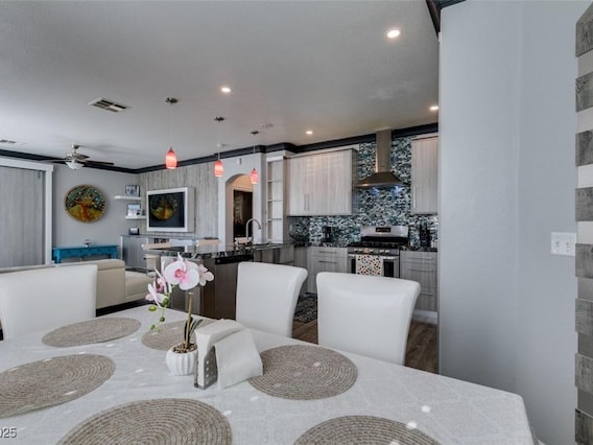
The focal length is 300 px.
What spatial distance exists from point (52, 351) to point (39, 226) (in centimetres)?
645

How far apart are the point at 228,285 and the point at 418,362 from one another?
1896 mm

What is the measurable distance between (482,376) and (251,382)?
4.71 ft

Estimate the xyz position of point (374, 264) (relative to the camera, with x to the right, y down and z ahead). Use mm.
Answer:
(1074, 586, 4184)

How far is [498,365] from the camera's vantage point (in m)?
1.65

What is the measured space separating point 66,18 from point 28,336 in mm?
1982

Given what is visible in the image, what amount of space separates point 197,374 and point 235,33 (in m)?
2.20

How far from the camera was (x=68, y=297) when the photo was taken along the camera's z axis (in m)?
1.62

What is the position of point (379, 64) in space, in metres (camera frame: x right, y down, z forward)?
(0.71, -1.36, 2.59)

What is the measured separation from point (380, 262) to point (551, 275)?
105 inches

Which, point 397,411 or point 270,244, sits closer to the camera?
point 397,411

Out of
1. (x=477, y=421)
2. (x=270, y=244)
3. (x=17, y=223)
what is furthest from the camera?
(x=17, y=223)

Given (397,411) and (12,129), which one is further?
(12,129)

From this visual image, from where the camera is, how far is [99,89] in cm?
300

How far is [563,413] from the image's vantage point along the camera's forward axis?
1.46 meters

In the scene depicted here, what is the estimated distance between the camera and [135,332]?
135 centimetres

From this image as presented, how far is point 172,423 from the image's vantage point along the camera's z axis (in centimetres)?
74

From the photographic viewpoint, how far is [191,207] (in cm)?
650

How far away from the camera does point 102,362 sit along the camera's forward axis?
105 centimetres

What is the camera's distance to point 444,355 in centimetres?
180

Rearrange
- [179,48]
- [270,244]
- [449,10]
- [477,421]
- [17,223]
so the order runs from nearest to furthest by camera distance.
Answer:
[477,421], [449,10], [179,48], [270,244], [17,223]

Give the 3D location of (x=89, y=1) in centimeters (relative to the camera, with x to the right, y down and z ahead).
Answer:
(-126, -134, 181)

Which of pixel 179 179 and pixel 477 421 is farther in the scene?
pixel 179 179
